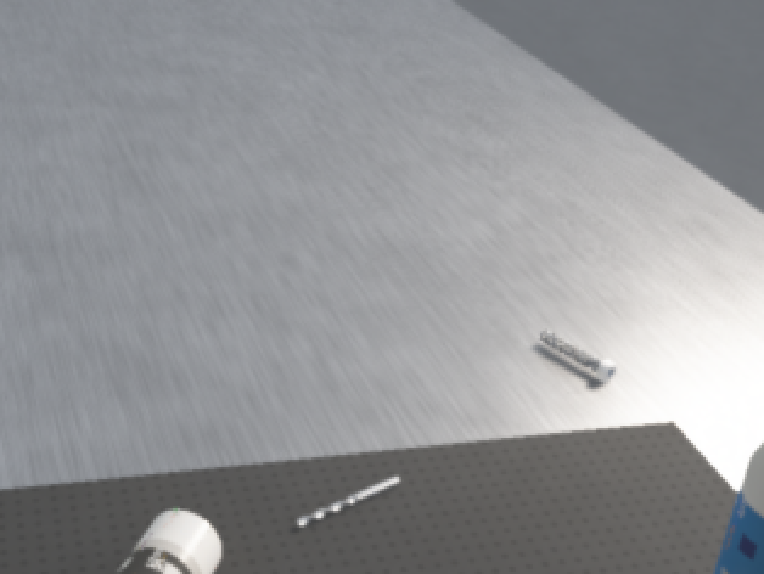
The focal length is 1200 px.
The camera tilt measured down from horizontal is 29 degrees.
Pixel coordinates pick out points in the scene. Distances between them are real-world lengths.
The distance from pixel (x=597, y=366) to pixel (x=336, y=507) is 0.202 metres.
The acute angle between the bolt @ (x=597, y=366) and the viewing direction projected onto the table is 47 degrees.
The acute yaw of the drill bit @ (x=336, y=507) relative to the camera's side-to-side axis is 41 degrees.
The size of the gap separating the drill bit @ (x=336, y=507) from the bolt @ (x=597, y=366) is 0.160 metres.
